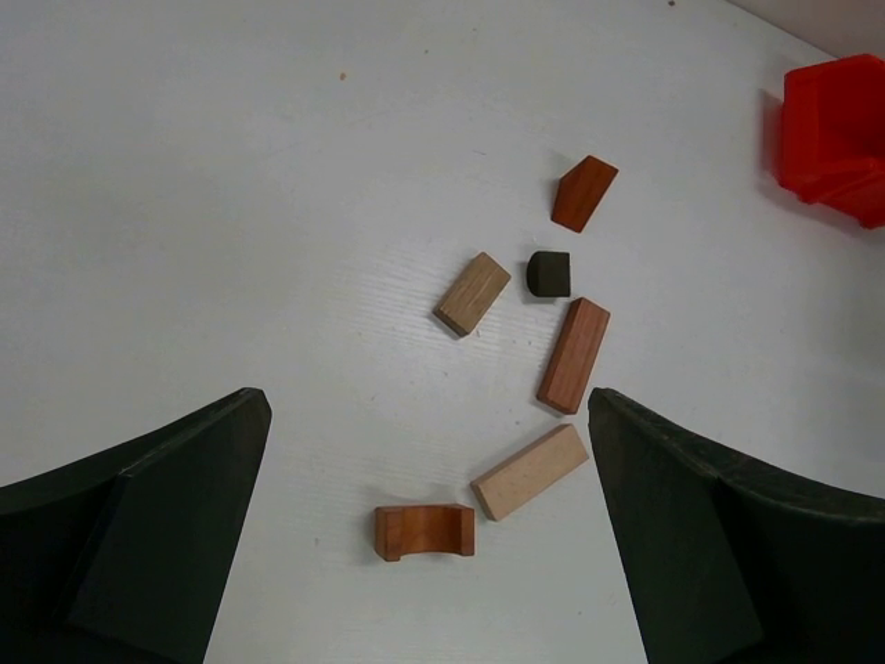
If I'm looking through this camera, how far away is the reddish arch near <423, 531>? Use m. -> 0.355
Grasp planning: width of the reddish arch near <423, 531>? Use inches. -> 1.2
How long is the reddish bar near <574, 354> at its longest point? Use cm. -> 9.0
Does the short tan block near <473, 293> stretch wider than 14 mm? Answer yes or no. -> yes
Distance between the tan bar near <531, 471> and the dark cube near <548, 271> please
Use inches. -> 5.9
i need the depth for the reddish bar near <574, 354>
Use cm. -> 41.6
